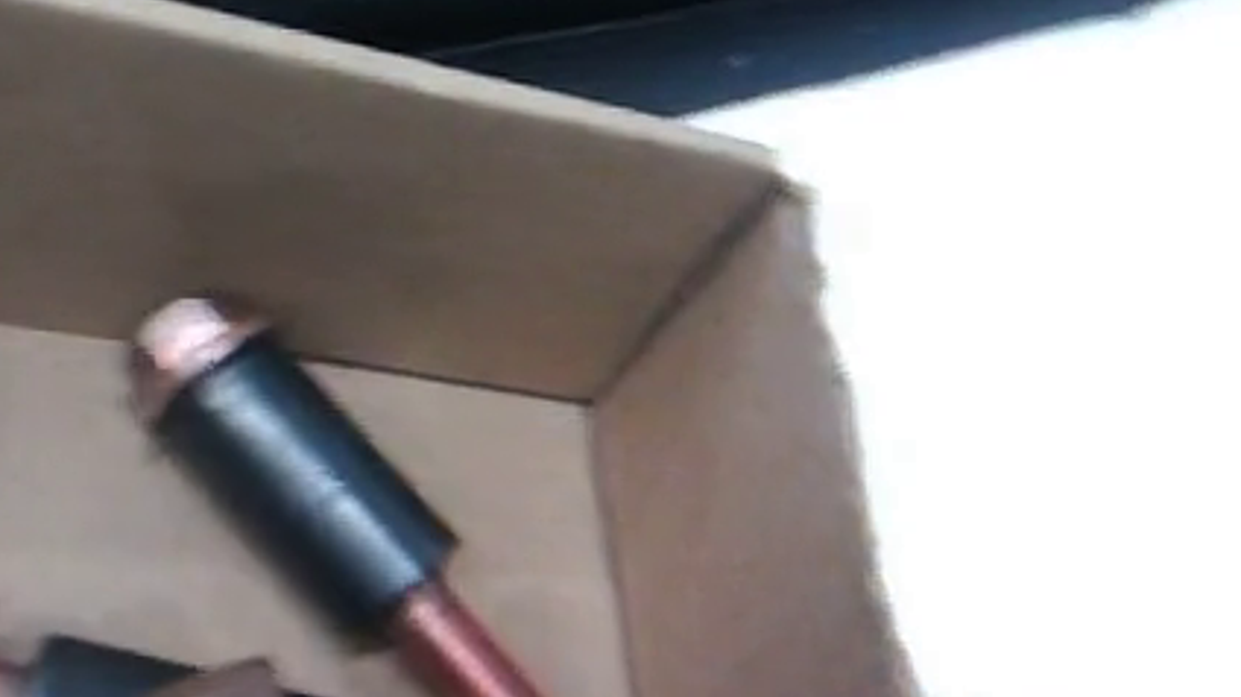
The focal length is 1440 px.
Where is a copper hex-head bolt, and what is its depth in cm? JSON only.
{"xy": [218, 390], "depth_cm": 16.2}
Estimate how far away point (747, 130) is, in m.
0.264
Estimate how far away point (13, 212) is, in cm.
15.4
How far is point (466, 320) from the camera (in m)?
0.181
